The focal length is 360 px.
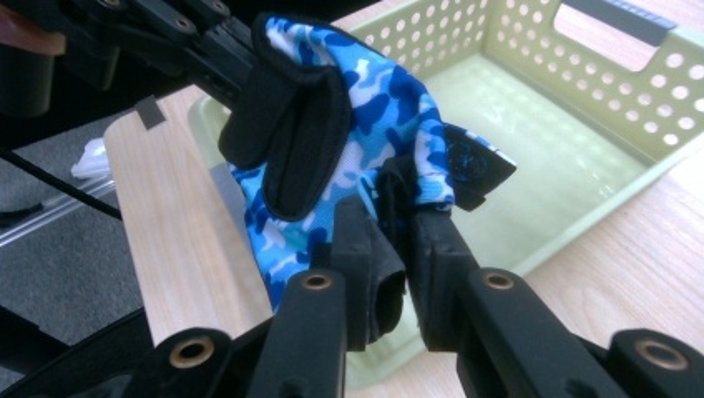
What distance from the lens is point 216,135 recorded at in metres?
0.240

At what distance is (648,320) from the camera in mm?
214

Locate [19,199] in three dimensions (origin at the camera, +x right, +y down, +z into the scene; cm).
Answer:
(-114.9, 0.3, 123.9)

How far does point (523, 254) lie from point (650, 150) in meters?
0.135

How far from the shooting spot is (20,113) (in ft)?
0.565

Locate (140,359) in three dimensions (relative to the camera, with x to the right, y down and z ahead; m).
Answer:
(-0.243, 0.185, 0.413)

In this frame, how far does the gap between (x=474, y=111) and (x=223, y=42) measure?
240 millimetres

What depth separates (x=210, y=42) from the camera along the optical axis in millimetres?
138

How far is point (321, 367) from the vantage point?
0.158 feet

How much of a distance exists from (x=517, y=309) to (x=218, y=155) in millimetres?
197

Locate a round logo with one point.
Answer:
[474,166]

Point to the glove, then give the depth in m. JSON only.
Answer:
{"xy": [377, 106], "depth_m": 0.114}

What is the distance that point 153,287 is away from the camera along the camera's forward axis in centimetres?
26.8

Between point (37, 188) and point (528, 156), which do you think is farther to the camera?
point (37, 188)

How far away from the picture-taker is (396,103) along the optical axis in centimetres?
10.4

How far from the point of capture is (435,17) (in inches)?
12.11

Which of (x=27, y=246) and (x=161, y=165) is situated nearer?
(x=161, y=165)

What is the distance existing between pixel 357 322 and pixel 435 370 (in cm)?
17.0

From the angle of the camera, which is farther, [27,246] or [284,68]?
[27,246]
